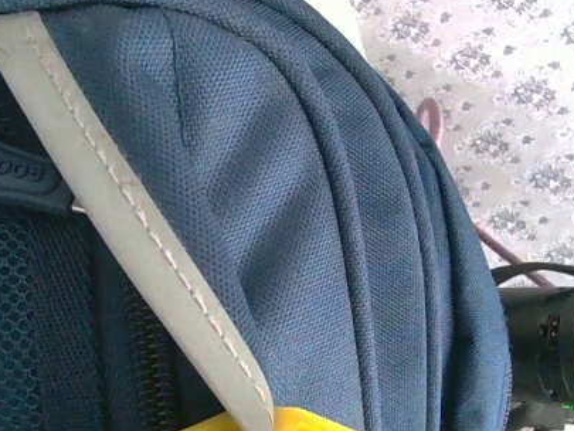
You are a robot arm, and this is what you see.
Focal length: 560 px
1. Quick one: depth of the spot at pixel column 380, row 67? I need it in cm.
76.9 cm
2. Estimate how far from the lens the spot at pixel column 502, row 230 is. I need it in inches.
30.7 in
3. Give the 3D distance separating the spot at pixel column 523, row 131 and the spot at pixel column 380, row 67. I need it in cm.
20.2 cm
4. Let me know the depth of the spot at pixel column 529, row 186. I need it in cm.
73.2 cm
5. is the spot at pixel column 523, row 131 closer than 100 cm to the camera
yes
